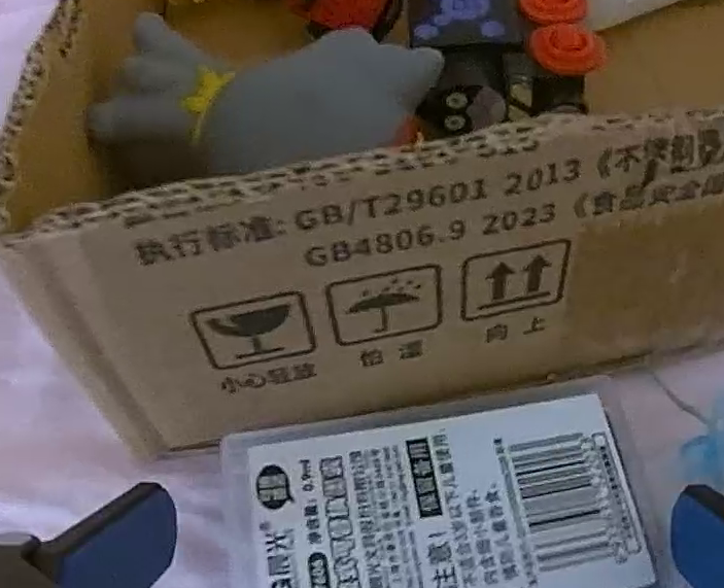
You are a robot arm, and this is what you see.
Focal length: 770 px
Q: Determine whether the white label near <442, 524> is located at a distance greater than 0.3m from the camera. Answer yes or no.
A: no
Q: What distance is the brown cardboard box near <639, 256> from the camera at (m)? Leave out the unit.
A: 0.140
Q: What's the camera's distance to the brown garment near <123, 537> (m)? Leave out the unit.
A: not in this picture
